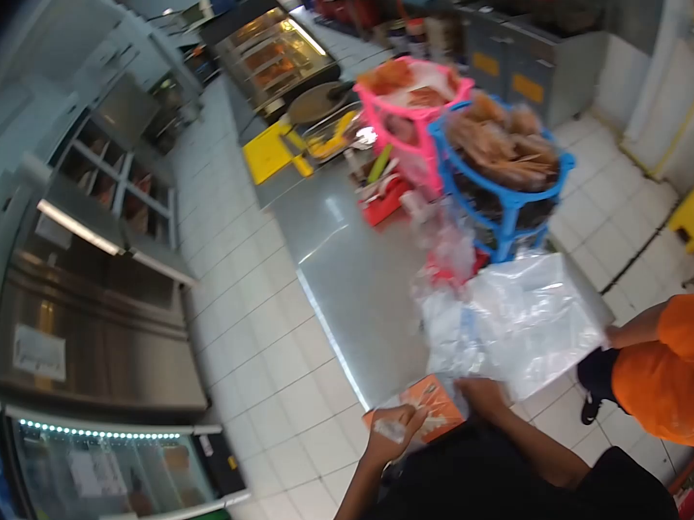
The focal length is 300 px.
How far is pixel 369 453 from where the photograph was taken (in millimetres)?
405

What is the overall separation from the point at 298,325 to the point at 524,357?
4.828 ft

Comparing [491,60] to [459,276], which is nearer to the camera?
[459,276]

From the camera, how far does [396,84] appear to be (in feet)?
2.142

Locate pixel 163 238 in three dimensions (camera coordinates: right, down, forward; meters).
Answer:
(-1.770, -0.220, 2.448)

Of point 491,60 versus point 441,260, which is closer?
point 441,260

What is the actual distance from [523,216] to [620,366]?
2.012 feet

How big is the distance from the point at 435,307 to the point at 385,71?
62.5 centimetres

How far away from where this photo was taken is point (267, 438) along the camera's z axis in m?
1.532

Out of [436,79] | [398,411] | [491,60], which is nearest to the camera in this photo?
[398,411]

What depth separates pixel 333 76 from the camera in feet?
4.249

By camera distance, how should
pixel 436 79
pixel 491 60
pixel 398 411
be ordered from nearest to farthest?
1. pixel 398 411
2. pixel 436 79
3. pixel 491 60

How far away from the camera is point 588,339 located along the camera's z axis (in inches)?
20.39

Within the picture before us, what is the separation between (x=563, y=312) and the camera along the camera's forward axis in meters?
0.565

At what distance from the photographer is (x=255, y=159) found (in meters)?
1.279

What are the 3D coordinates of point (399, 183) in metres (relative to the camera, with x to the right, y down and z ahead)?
(0.150, -0.225, 0.842)

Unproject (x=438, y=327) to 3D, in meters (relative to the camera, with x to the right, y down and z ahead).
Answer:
(0.220, 0.164, 0.687)

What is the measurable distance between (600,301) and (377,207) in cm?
69.5

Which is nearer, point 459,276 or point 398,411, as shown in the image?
point 398,411

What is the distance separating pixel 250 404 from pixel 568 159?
6.463 ft

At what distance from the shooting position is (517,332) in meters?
0.606

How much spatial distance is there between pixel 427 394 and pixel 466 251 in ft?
1.285

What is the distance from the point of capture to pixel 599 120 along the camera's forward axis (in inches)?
60.37
